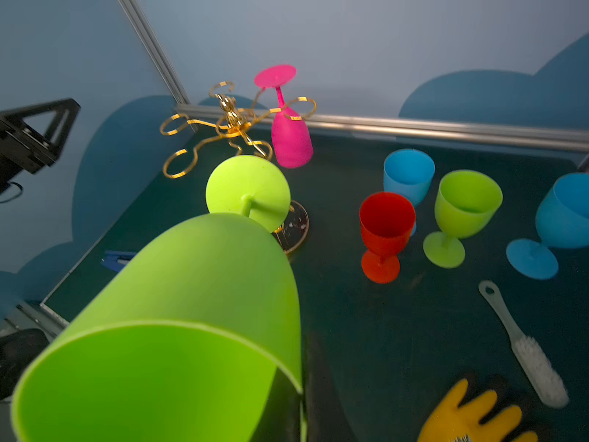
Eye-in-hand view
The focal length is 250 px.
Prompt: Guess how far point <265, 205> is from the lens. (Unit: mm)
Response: 185mm

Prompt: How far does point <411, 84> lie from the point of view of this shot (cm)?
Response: 57.8cm

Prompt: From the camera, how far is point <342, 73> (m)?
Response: 0.622m

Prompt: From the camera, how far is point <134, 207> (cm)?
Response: 78.5cm

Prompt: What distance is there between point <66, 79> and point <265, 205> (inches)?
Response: 31.8in

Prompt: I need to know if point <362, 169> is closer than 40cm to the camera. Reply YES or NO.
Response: NO

